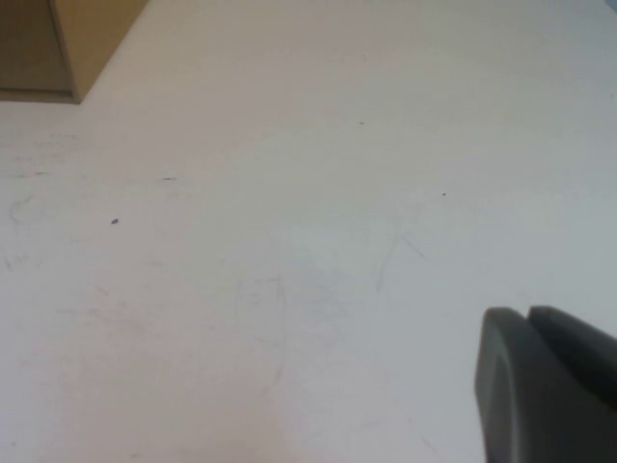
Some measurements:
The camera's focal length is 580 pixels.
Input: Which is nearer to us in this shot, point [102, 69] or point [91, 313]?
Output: Going with point [91, 313].
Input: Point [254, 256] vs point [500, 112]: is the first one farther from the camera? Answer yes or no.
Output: No
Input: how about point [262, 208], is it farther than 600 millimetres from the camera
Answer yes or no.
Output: No
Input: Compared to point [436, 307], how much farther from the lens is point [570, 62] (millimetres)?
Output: Point [570, 62] is 192 millimetres farther back.
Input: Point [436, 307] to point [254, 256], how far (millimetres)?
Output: Approximately 95 millimetres.
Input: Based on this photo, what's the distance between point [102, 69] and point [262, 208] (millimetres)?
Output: Roughly 213 millimetres.
